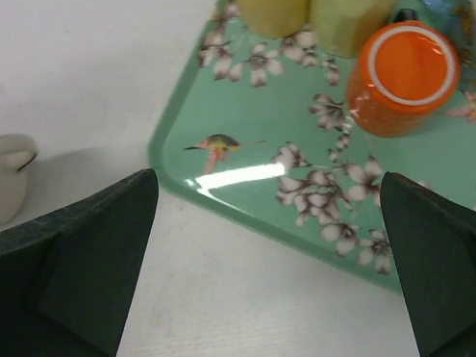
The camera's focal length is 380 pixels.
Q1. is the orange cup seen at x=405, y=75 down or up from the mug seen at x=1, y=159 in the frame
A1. Up

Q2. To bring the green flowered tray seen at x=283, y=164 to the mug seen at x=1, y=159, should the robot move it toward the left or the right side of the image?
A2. Left

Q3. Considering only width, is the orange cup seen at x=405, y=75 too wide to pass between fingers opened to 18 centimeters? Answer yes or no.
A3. No

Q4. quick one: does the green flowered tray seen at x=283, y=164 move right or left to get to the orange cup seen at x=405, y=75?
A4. Right

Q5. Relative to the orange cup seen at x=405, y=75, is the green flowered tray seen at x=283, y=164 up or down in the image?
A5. Down

